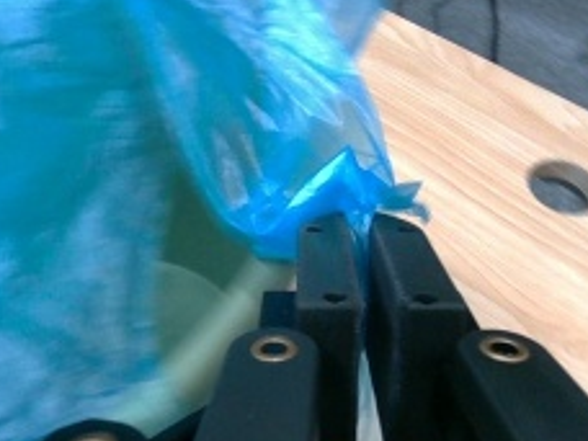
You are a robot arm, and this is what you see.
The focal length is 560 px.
Of the spot at pixel [429, 135] and the spot at pixel [390, 220], which sits deeper in the scene?
a: the spot at pixel [390, 220]
b: the spot at pixel [429, 135]
-> b
Which has the lower depth value, the spot at pixel [406, 413] or the spot at pixel [395, 96]?
a: the spot at pixel [395, 96]
b: the spot at pixel [406, 413]
-> b
Is the camera more than 280 centimeters away from the spot at pixel [488, 39]?
a: No
b: Yes
-> a
From this vantage point, how far off is the spot at pixel [455, 34]?
a: 79.9 centimeters
b: 151.2 centimeters
-> b
How far away from the viewer does the spot at pixel [563, 344] sit?
a: 31.7 centimeters
b: 17.4 centimeters
c: 9.6 centimeters
-> a
